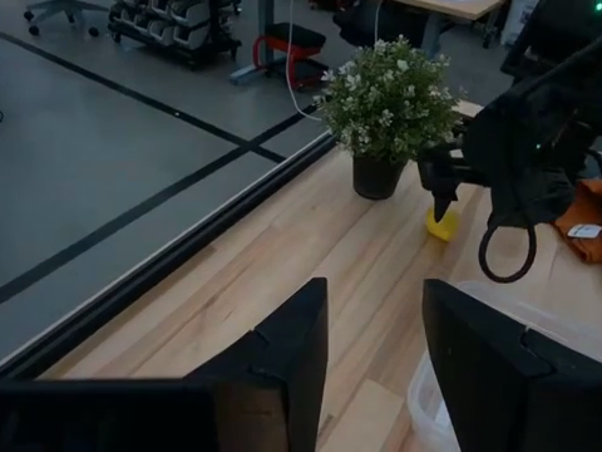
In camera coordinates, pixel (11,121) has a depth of 2488 millimetres.
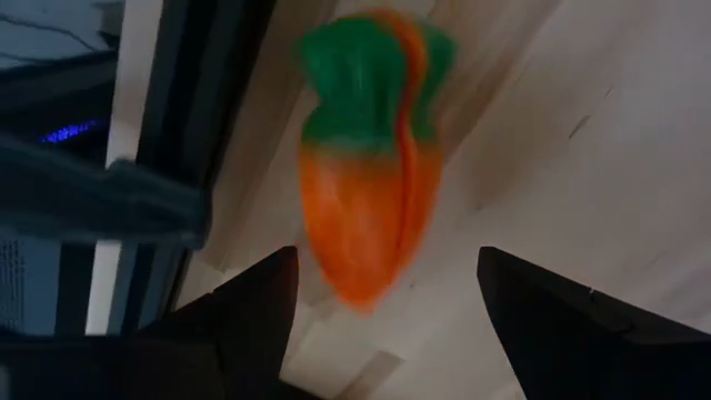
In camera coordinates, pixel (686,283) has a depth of 127 millimetres.
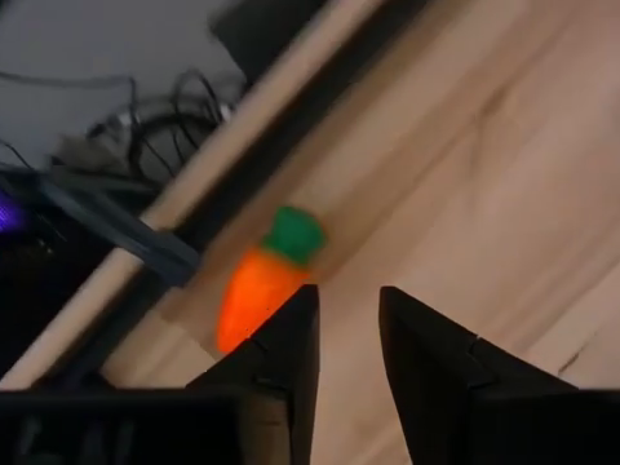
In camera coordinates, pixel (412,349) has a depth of 81 millimetres.
